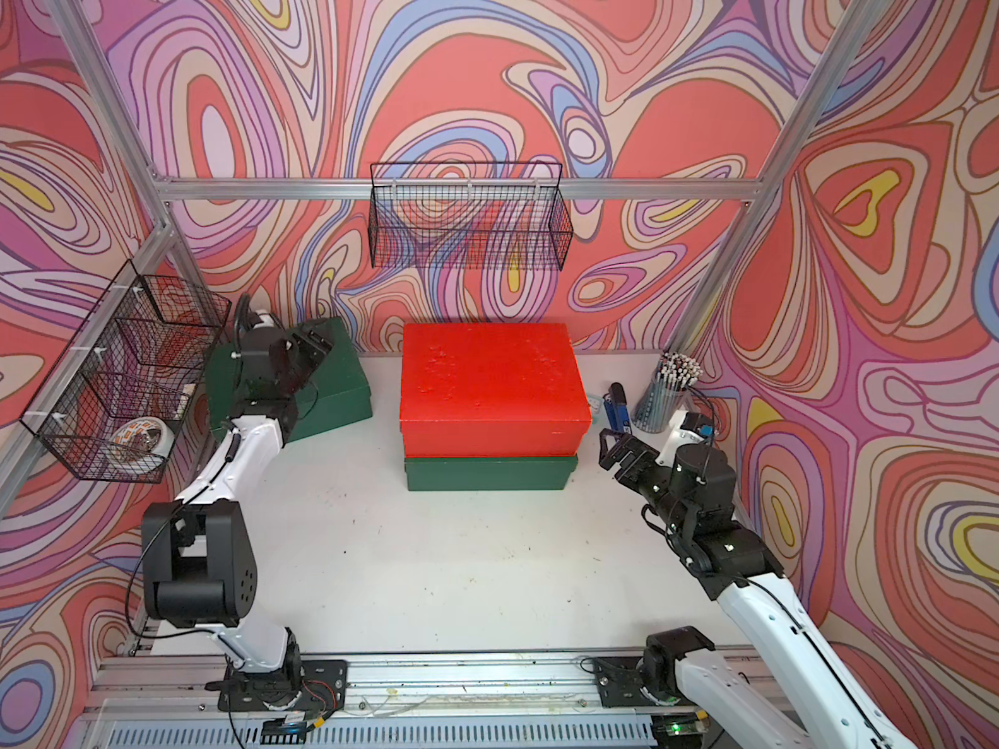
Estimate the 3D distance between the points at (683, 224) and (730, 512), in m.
0.696
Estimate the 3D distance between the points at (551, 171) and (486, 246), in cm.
19.8
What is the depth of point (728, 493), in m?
0.554
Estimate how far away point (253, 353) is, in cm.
64.6
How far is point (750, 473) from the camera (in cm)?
97.3
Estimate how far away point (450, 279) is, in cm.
110.1
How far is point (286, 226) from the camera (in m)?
0.995
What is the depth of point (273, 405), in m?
0.662
